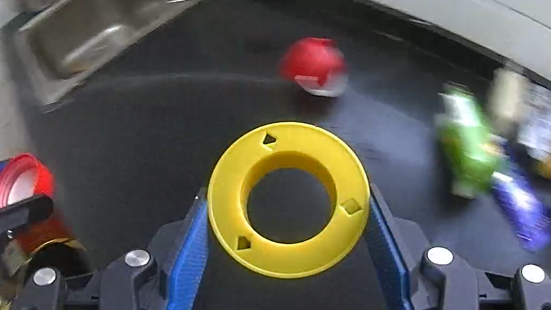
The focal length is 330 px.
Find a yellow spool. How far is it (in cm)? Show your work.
Pixel: (280, 145)
Opposite edges: (207, 200), (369, 200)
Apparent size = 369 - 207 = 162 px
Real size ≈ 5.6 cm
Distance from the camera = focal length × real size / apparent size = 330 × 5.6 / 162 = 11.4 cm
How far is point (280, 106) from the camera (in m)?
0.42
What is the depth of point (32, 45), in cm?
67.1
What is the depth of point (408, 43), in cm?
47.3
